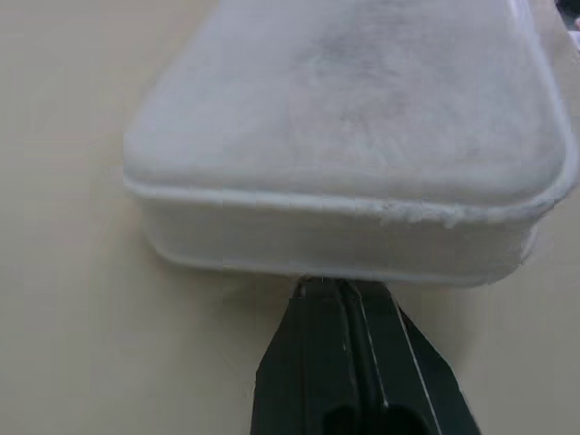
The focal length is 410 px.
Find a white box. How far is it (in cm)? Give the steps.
Position in the image: (352, 139)
Edge pixels: (125, 142), (575, 142)
Size in pixels = 575 − 125 = 450 px
Real size ≈ 8.4 cm
Depth = focal length × real size ÷ size in pixels = 410 × 8.4 ÷ 450 = 7.7 cm
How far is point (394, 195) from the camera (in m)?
0.066
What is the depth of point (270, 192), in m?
0.070
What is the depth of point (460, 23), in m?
0.100
